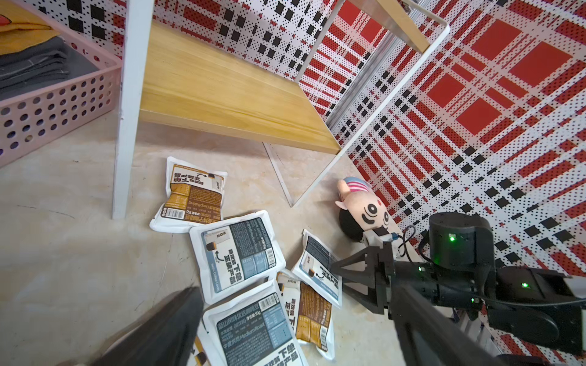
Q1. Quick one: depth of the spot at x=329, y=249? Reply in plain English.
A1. The z-distance from the camera to the spot at x=329, y=249 is 427 millimeters.

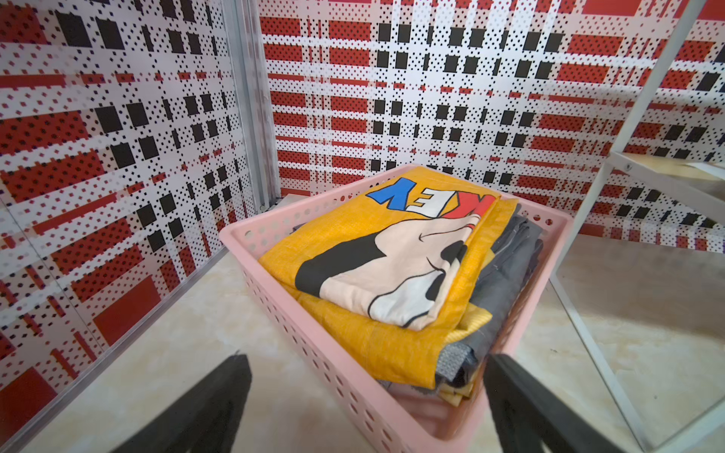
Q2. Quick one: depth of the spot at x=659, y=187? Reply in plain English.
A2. The z-distance from the camera to the spot at x=659, y=187 is 216 millimeters.

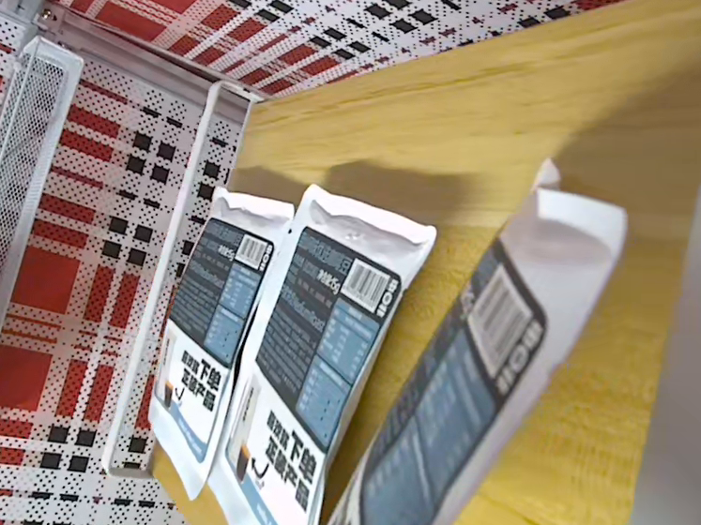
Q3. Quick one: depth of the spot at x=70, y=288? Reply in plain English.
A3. The z-distance from the camera to the spot at x=70, y=288 is 809 millimeters.

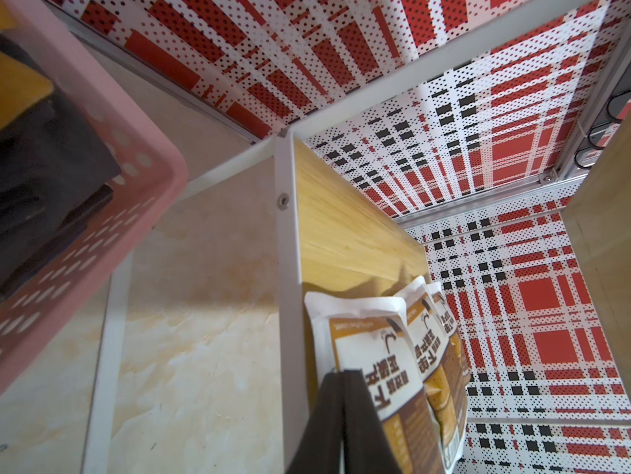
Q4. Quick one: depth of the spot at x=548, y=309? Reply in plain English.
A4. The z-distance from the camera to the spot at x=548, y=309 is 595 millimeters.

